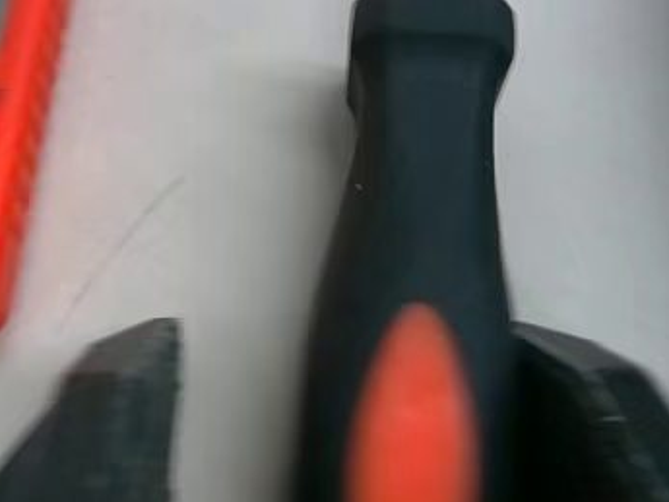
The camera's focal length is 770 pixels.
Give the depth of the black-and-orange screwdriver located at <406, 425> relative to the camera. 82mm
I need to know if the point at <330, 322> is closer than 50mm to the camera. no
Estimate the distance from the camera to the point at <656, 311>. 107mm
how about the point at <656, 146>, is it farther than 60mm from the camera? yes
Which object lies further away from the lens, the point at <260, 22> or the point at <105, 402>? the point at <260, 22>
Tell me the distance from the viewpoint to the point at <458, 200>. 97mm
